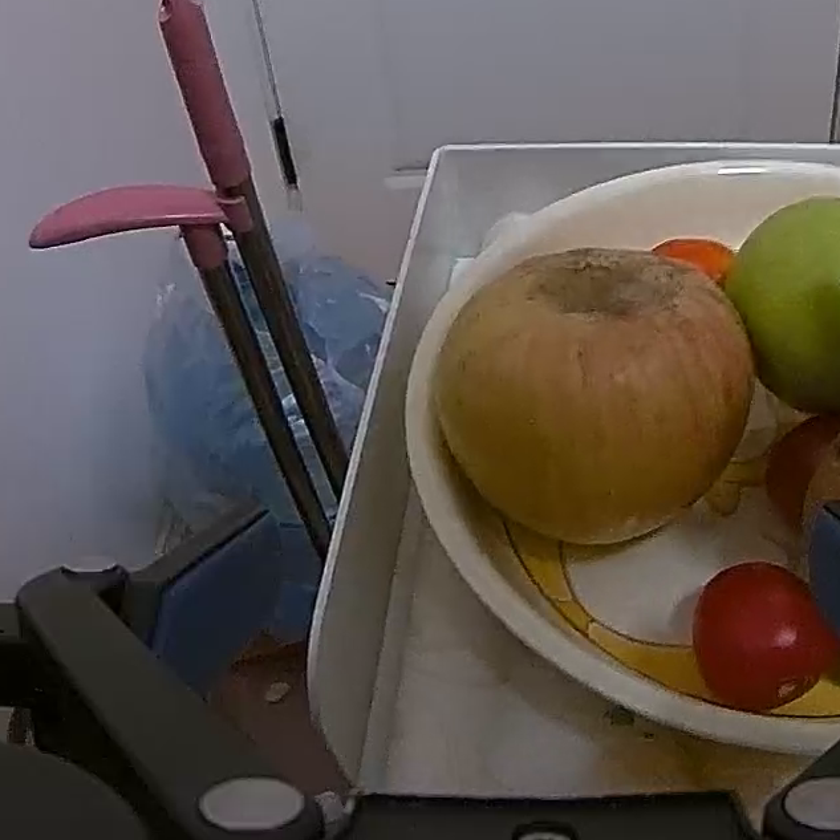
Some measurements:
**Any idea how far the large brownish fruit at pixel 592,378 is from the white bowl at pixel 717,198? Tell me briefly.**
The distance is about 131 mm.

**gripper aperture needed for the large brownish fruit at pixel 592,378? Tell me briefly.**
70 mm

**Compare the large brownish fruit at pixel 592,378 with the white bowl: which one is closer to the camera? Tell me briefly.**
The large brownish fruit.

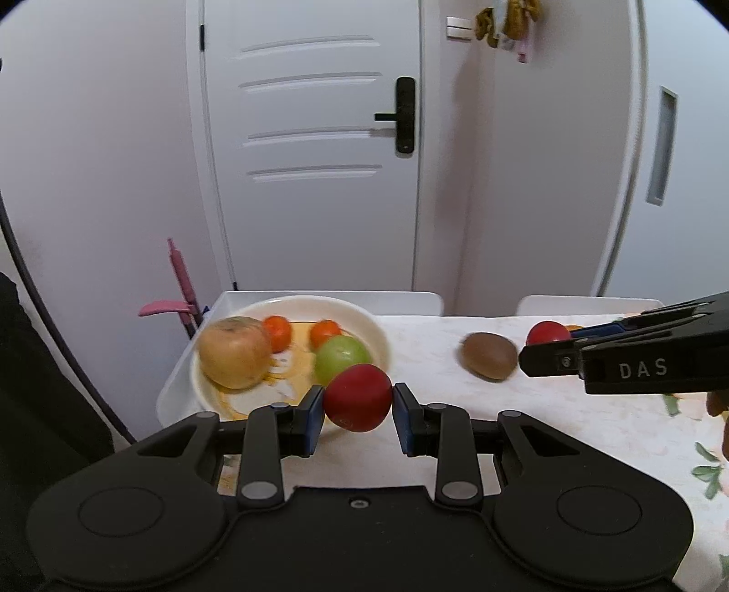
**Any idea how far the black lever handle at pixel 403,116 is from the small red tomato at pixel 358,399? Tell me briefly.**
The distance is about 1123 mm.

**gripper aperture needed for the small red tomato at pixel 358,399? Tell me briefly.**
27 mm

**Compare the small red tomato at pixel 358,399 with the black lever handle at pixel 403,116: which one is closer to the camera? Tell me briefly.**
The small red tomato.

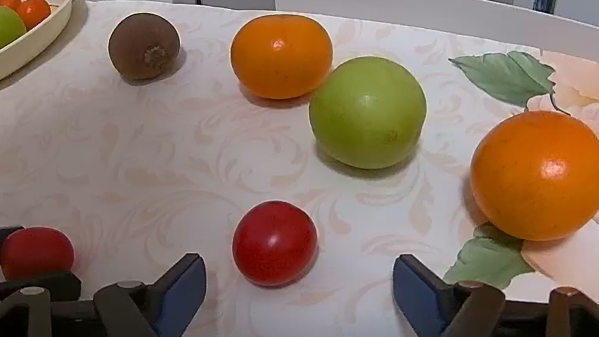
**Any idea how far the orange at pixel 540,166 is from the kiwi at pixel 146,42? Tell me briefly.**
The distance is about 241 mm.

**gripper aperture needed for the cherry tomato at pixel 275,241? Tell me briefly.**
32 mm

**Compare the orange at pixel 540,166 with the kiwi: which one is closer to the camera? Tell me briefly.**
The orange.

